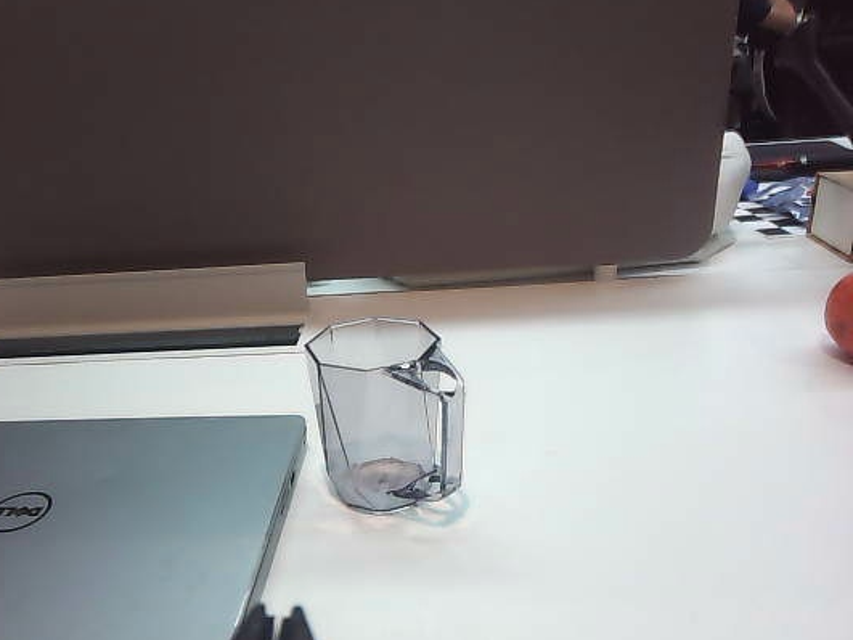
**On a slide of this picture viewed from its reverse side, which way from the cup is the laptop, right or left?**
right

**In a y-up frame laid over the photo, is the y component of the offset vector from the cup toward the laptop negative or positive?**
negative

**Which side of the cup is the inner side, facing the laptop, in the image, left or right?**
left

**Picture a shutter sliding down over the image from the top. Which gets covered first: the laptop or the cup?**
the cup

